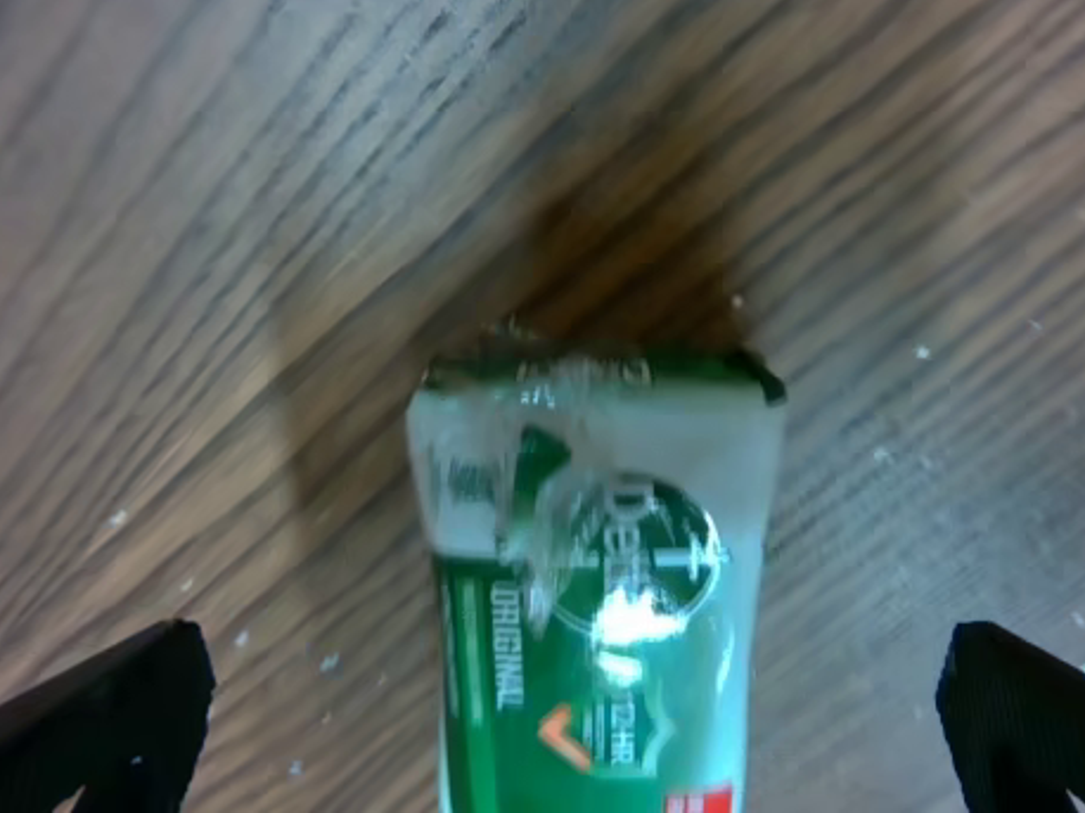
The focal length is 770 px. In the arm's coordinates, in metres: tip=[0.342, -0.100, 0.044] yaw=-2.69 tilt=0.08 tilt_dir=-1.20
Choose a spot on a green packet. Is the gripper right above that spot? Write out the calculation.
Green packet: at (595, 458)
Spot straight below the gripper: (562, 566)
Error right in the picture ≈ 0.005 m
Error up in the picture ≈ 0.018 m
Picture right, in the arm's axes = (cos(yaw), sin(yaw)) = (cos(-2.69), sin(-2.69)) = (-0.900, -0.436)
Picture up, in the arm's axes = (-sin(yaw), cos(yaw)) = (0.436, -0.900)
Move = error right × picture right + error up × picture up = 0.005 × (-0.900, -0.436) + 0.018 × (0.436, -0.900) = (0.003, -0.018) m
New position = tip + move = (0.342, -0.100) + (0.003, -0.018) = (0.345, -0.118) m
Distance to move = √(0.003² + (-0.018)²) = 0.018 m
Lined up (within 0.02 m)? 0.018 < 0.02, so yes
